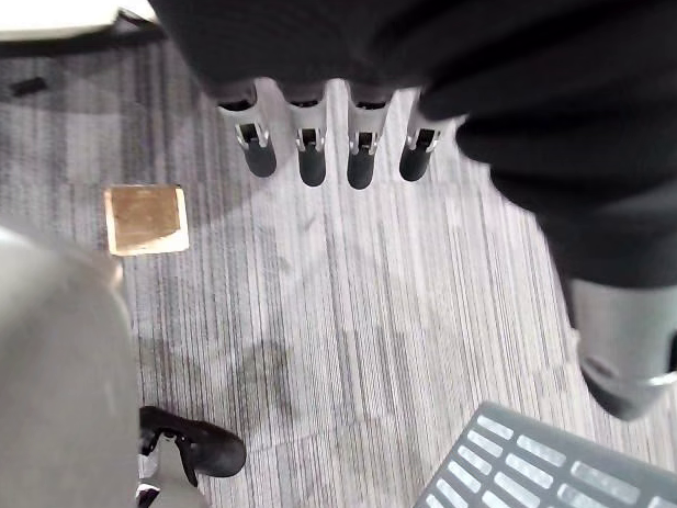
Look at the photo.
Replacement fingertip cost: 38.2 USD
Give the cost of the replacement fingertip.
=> 38.2 USD
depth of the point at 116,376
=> 15.2 cm
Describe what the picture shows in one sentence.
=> A black and silver robotic hand with its fingers extended is seen above a grey striped carpet, with a square brass-coloured plate on the floor and part of a grey slotted object at the lower right.
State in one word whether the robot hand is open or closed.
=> Open
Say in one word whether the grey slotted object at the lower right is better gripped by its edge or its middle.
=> Edge
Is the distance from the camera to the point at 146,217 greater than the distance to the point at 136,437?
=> yes
